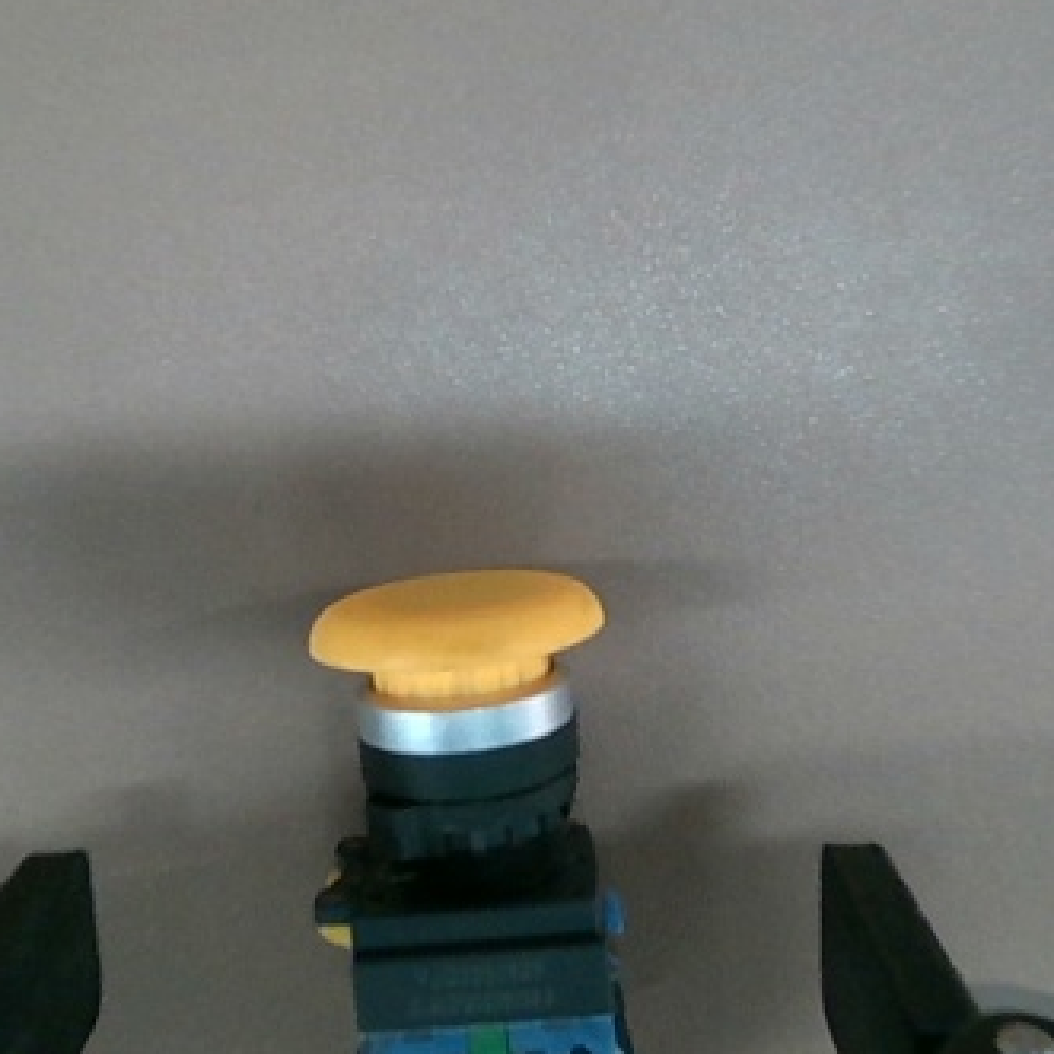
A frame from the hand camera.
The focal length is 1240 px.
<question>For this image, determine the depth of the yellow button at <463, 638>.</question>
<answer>About 16.5 centimeters</answer>
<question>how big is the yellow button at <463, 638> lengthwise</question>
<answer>About 3.8 centimeters</answer>
